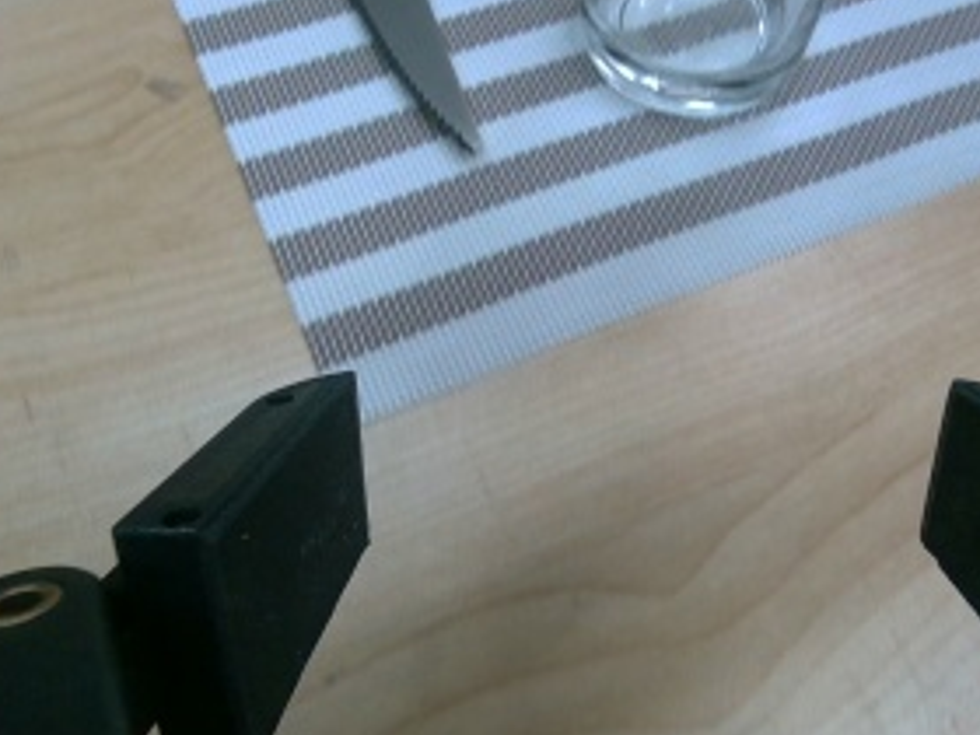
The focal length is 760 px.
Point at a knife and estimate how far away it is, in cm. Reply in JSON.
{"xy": [425, 47], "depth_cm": 18.5}
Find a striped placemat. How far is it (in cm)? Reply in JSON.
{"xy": [460, 257], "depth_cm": 17.0}
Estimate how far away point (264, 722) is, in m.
0.073
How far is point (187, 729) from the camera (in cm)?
7.0
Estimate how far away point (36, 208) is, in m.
0.168
